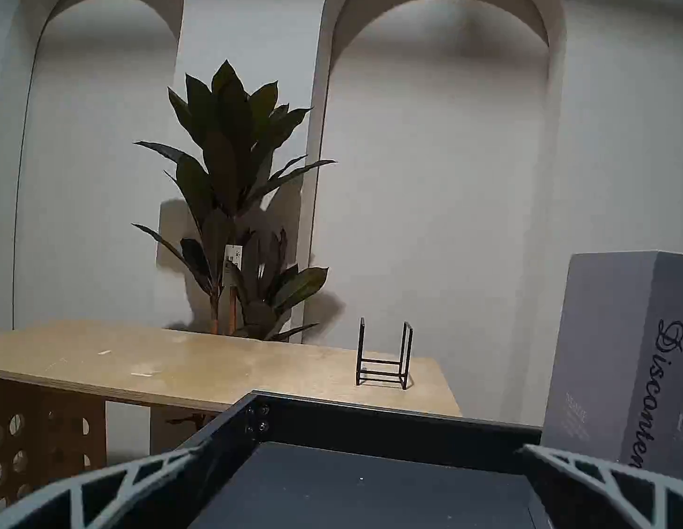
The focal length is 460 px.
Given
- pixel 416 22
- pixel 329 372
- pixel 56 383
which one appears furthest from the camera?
pixel 416 22

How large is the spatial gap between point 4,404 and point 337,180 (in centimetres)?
124.1

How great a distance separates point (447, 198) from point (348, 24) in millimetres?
735

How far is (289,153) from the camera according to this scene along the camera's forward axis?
1.539m

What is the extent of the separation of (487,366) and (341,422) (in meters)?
1.262

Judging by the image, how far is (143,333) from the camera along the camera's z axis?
1357 millimetres

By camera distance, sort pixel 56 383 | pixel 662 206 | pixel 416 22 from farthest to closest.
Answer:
pixel 416 22 > pixel 662 206 > pixel 56 383

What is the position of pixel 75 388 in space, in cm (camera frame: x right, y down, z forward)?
(-52.5, 23.3, 86.3)

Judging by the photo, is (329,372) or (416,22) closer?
(329,372)

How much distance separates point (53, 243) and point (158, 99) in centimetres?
72.9

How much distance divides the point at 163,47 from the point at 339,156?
81.8 centimetres

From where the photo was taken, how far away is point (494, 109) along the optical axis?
1.622m

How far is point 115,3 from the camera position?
1.830 meters

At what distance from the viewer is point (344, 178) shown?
67.25 inches

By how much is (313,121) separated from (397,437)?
1314mm

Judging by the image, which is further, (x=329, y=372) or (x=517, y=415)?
(x=517, y=415)

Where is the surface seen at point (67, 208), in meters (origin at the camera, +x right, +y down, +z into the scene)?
(-1.115, -0.244, 1.854)

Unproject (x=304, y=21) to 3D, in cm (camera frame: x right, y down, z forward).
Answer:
(-12.6, -80.1, 153.1)

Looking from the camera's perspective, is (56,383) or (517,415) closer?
(56,383)

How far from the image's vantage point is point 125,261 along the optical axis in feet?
5.934

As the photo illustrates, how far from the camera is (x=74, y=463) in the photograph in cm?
120.6

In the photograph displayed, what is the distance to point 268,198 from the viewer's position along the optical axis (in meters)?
1.546

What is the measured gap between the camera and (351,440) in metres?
0.477
